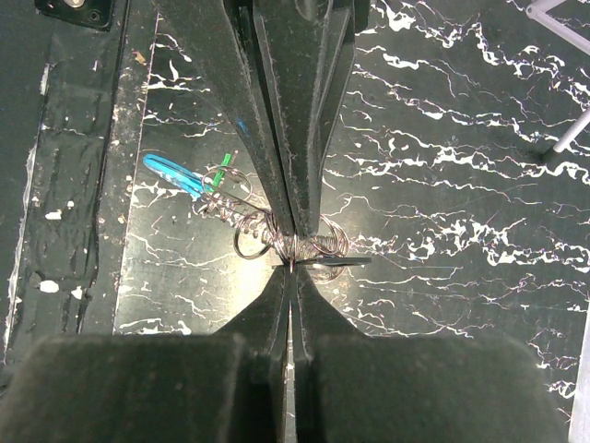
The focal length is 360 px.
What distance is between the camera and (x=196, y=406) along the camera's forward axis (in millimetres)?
29

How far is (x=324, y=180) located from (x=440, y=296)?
0.23m

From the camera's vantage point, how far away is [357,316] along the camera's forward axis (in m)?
0.48

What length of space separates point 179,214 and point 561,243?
1.880 ft

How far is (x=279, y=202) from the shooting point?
124mm

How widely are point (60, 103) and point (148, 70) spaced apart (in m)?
0.10

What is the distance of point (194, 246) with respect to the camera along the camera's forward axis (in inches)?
16.49

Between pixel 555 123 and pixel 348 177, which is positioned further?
pixel 555 123

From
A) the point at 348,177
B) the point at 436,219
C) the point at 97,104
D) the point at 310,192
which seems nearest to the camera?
the point at 310,192

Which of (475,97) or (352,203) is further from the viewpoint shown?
(475,97)

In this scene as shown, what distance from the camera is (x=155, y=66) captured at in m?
0.40

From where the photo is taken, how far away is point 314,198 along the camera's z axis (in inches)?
4.92

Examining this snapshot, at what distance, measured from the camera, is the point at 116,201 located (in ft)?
1.32

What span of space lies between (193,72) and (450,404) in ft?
1.45

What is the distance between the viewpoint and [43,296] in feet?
1.26

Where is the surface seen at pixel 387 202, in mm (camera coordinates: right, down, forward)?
(122, -30, 480)

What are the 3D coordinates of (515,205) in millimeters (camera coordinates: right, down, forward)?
(329, -30, 535)
